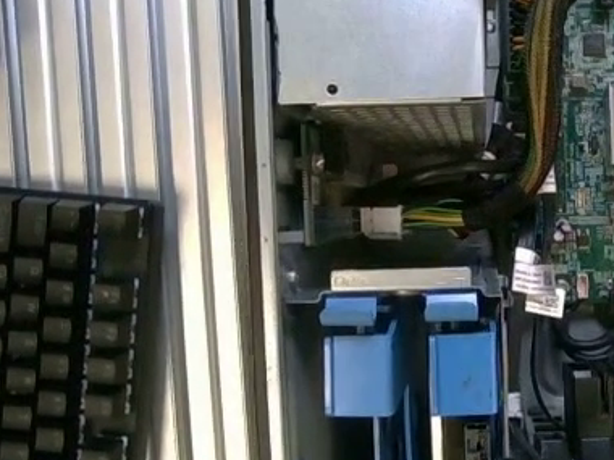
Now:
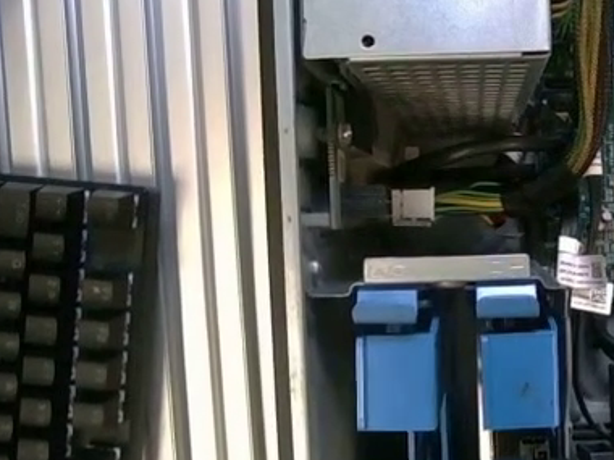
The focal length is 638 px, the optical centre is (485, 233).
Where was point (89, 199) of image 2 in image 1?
[99, 212]
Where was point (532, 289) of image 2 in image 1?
[473, 297]
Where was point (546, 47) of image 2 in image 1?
[483, 93]
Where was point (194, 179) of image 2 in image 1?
[194, 194]
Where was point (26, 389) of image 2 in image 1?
[43, 383]
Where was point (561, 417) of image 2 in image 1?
[499, 406]
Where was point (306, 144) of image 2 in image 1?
[284, 172]
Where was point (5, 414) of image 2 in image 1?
[24, 405]
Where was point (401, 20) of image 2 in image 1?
[360, 71]
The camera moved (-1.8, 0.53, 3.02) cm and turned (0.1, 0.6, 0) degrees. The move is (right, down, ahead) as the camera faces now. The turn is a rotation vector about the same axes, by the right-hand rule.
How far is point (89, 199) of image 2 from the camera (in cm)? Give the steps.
Match in image 1: (99, 212)
Lens distortion: small
With the camera's turn undone = (99, 212) rotated by (-0.1, -0.6, 0) degrees = (90, 213)
Parallax in y = 213 - 199 = 14 px
Pixels from centre = 213 - 233 = -20 px
Depth = (focal length × move down - pixels from centre × move ahead) / parallax = (638 × 0.53 - (-20) × 3.02) / 14 = (338.14 - (-60.4)) / 14 = 398.54 / 14 = 28.5 cm
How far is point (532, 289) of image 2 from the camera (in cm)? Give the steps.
Match in image 1: (473, 297)
Lens distortion: small
With the camera's turn undone = (473, 297) rotated by (-0.1, -0.6, 0) degrees = (466, 298)
Parallax in x = 466 - 532 = -66 px
Pixels from centre = 466 - 485 = -19 px
Depth = (focal length × move right - pixels from centre × move ahead) / parallax = (638 × (-1.8) - (-19) × 3.02) / (-66) = (-1148.4 - (-57.38)) / (-66) = -1091.02 / (-66) = 16.5 cm
